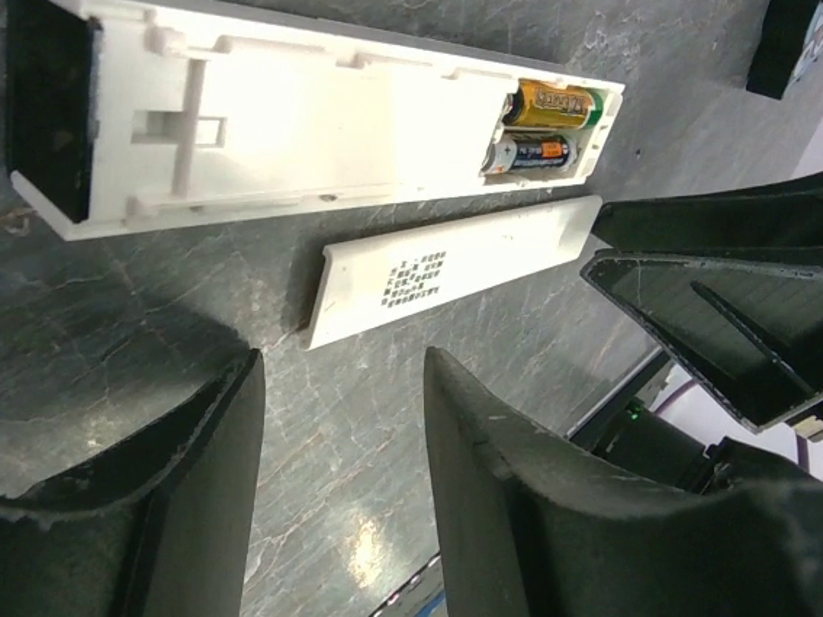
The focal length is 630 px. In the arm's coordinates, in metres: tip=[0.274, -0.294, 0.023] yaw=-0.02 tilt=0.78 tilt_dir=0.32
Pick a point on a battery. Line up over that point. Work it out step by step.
Battery: at (542, 106)
Going straight down, the gripper lands at: (312, 338)
Gap right in the image ≈ 0.053 m
Gap up in the image ≈ 0.050 m
Image right, in the arm's axes = (cos(yaw), sin(yaw)) = (cos(-0.02), sin(-0.02)) = (1.000, -0.020)
Image up, in the arm's axes = (-sin(yaw), cos(yaw)) = (0.020, 1.000)
Move = gap right * image right + gap up * image up = 0.053 * (1.000, -0.020) + 0.050 * (0.020, 1.000) = (0.054, 0.049) m
Target = tip + move = (0.274, -0.294) + (0.054, 0.049) = (0.328, -0.245) m
Distance to move = sqrt(0.054^2 + 0.049^2) = 0.073 m
Lined up already (within 0.02 m)? 0.073 >= 0.02, so no
